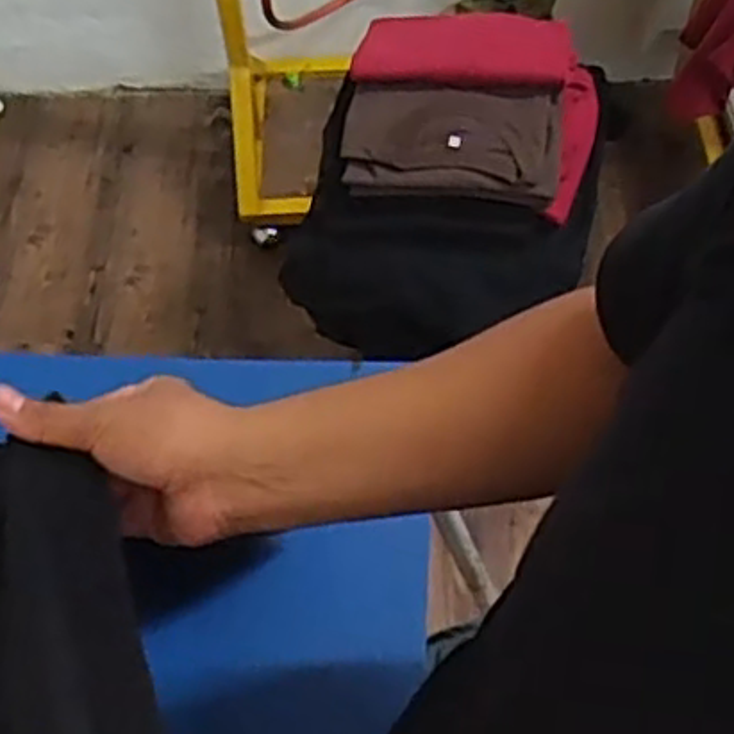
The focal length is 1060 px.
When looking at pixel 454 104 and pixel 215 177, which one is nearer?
pixel 454 104

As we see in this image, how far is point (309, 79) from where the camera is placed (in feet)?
6.62

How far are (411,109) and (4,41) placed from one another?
1.13 metres

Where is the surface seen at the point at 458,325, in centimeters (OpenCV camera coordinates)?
(11.3, -5.3, 131.2)

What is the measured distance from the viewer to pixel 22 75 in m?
2.10

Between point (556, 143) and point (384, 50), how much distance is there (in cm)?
23.6

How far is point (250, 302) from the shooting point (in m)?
1.88

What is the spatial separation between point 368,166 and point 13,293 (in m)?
0.94

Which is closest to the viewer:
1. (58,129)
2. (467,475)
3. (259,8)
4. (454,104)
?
(467,475)

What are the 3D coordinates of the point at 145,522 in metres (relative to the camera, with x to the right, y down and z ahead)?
(-0.119, 0.082, 0.588)

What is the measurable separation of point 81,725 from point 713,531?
0.27 meters

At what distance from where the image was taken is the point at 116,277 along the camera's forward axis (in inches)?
75.50

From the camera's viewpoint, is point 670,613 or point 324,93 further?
point 324,93

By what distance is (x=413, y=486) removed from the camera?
0.53 m

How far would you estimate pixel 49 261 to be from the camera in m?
1.94

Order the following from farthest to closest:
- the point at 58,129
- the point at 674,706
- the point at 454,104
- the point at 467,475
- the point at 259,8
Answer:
the point at 58,129 > the point at 259,8 > the point at 454,104 > the point at 467,475 > the point at 674,706

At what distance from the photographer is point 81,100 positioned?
2136 millimetres

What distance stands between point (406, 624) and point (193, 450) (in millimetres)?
280

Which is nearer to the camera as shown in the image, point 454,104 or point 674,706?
point 674,706

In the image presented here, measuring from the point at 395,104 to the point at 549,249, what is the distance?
0.25 metres

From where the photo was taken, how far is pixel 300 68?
2000mm

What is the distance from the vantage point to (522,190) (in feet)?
3.96

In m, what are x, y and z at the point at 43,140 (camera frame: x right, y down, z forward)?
(-0.656, -0.462, 2.135)
